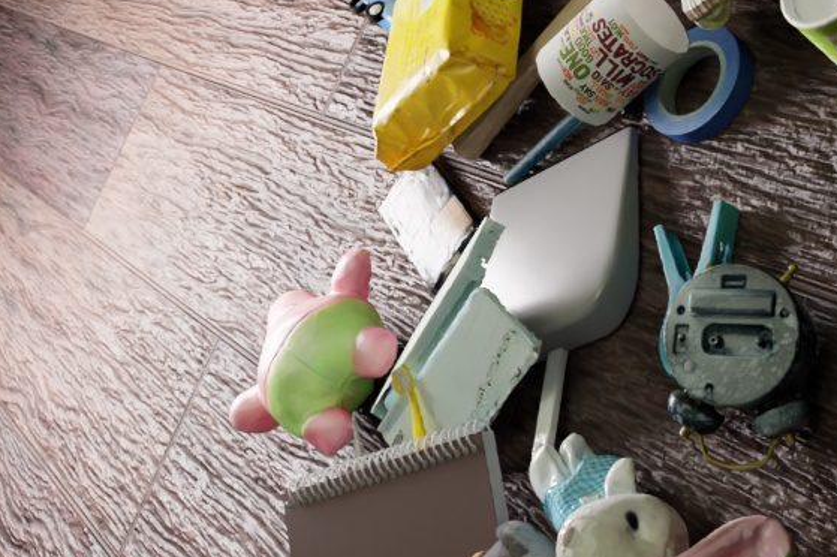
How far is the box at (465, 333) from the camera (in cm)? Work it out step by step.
Edges: (503, 225), (377, 430)
True size ≈ 18.3 cm
Size in pixels = √((503 - 377)² + (430 - 225)²) = 241 px
Focal length ≈ 1370 px
Distance = focal length · true size / size in pixels = 1370 · 18.3 / 241 = 104.0 cm
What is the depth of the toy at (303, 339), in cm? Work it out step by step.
Edges: (363, 248), (291, 434)
True size ≈ 17.5 cm
Size in pixels = √((363 - 291)² + (434 - 248)²) = 199 px
Distance = focal length · true size / size in pixels = 1370 · 17.5 / 199 = 120.5 cm
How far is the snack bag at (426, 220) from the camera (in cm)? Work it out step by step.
Edges: (393, 182), (452, 265)
True size ≈ 9.0 cm
Size in pixels = √((452 - 393)² + (265 - 182)²) = 102 px
Distance = focal length · true size / size in pixels = 1370 · 9.0 / 102 = 120.9 cm
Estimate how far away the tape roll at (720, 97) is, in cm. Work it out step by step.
Edges: (735, 35), (663, 136)
True size ≈ 9.2 cm
Size in pixels = √((735 - 663)² + (136 - 35)²) = 124 px
Distance = focal length · true size / size in pixels = 1370 · 9.2 / 124 = 101.6 cm
